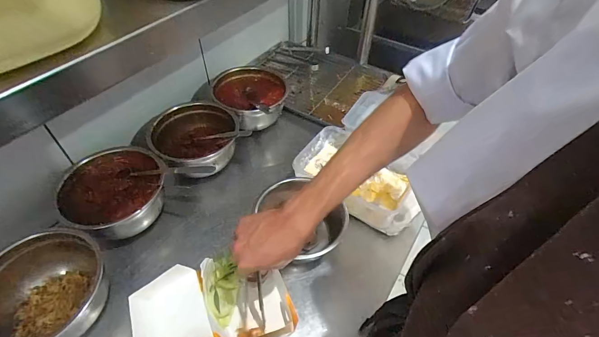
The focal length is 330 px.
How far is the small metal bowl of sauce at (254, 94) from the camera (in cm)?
86.0
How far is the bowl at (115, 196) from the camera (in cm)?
65.6
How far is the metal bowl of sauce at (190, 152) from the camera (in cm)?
75.8
